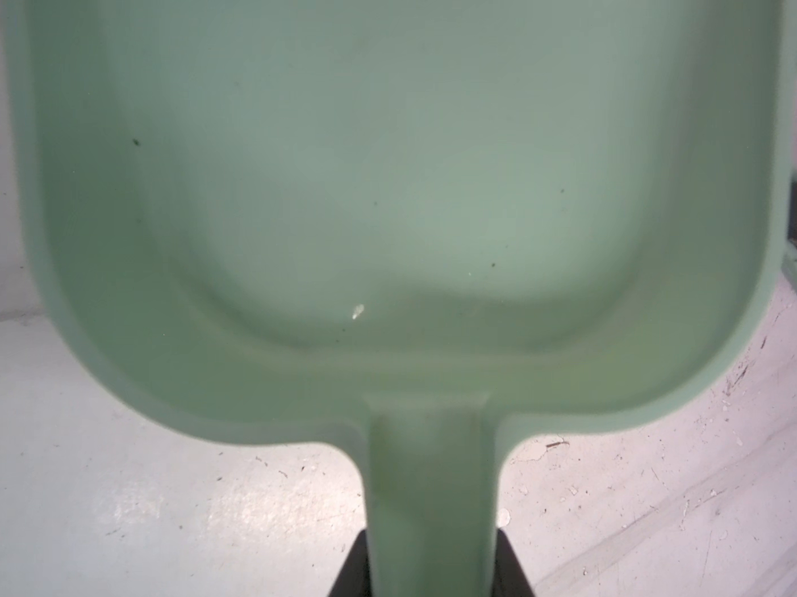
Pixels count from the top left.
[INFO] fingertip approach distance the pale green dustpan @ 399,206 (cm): 3.6
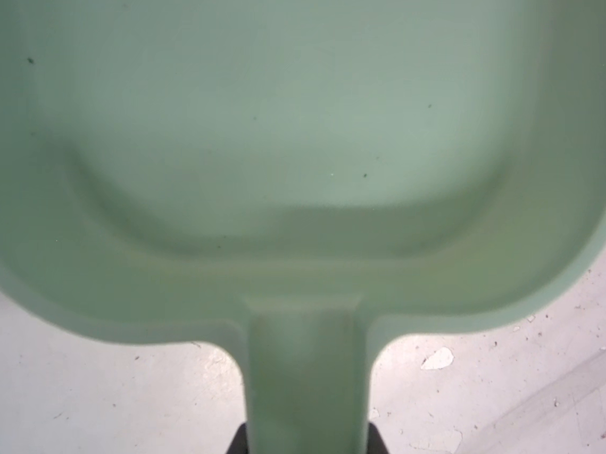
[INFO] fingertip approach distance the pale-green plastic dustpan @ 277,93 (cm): 4.0
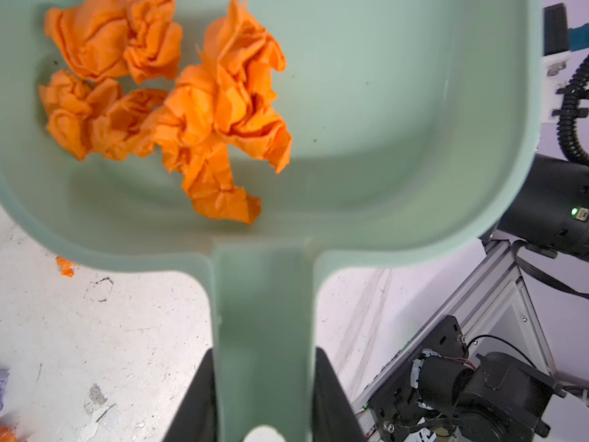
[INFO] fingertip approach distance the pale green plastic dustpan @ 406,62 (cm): 4.5
